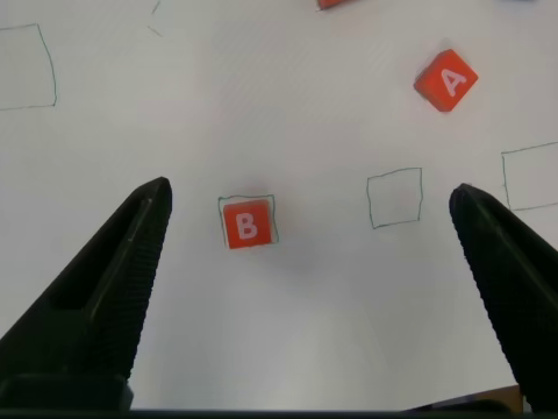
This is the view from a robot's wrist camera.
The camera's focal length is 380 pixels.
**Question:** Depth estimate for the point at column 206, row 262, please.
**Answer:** about 27.6 cm

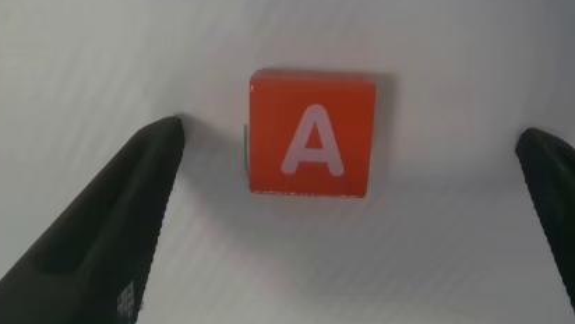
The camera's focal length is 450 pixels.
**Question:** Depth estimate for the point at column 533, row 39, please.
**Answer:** about 11.4 cm

